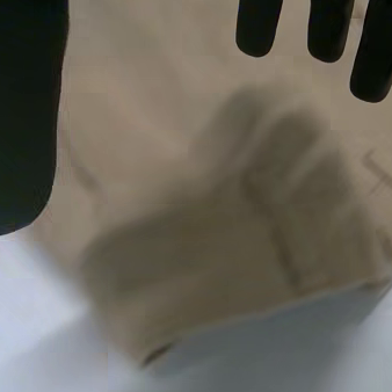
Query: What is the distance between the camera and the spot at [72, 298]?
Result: roughly 7.7 in
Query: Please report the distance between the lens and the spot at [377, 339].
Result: roughly 7.9 in
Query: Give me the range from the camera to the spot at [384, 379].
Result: roughly 7.3 in
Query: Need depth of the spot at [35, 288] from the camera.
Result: roughly 7.7 in
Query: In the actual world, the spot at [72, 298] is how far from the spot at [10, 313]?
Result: roughly 0.9 in
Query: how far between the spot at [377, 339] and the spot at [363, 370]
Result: roughly 0.8 in
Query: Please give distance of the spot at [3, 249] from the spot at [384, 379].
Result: roughly 6.8 in
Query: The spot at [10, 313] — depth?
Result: roughly 7.4 in
